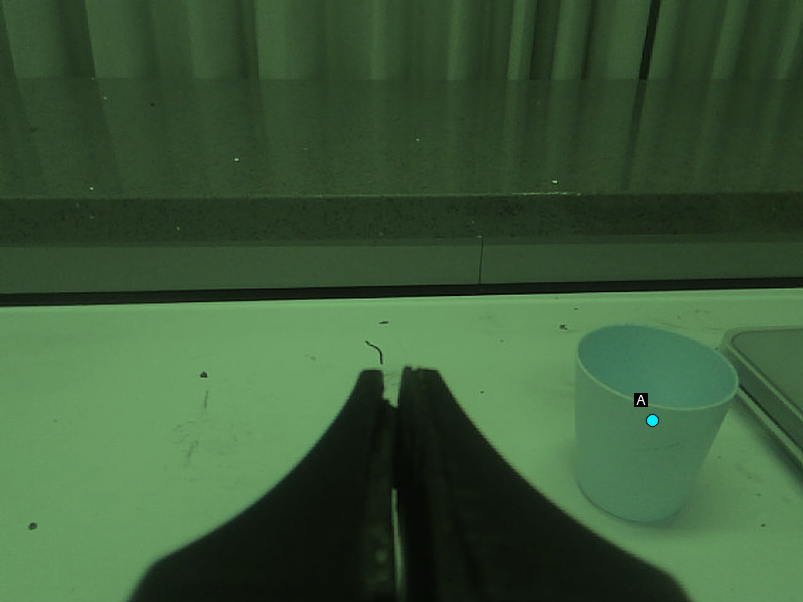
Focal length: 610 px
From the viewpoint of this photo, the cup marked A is 283 millimetres away.
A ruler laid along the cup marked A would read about 103 millimetres.
